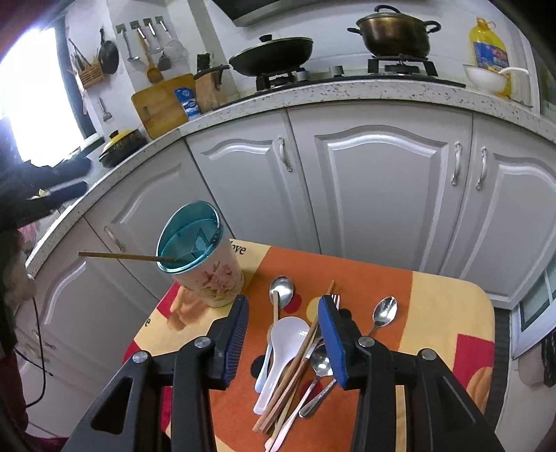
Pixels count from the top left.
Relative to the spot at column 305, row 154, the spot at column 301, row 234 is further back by 10.0 in.
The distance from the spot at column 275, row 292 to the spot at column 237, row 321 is 9.3 in.
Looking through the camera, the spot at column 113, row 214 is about 20.8 in away.
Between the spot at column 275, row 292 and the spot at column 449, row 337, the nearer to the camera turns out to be the spot at column 449, row 337.
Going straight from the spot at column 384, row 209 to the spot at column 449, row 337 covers 16.0 in.
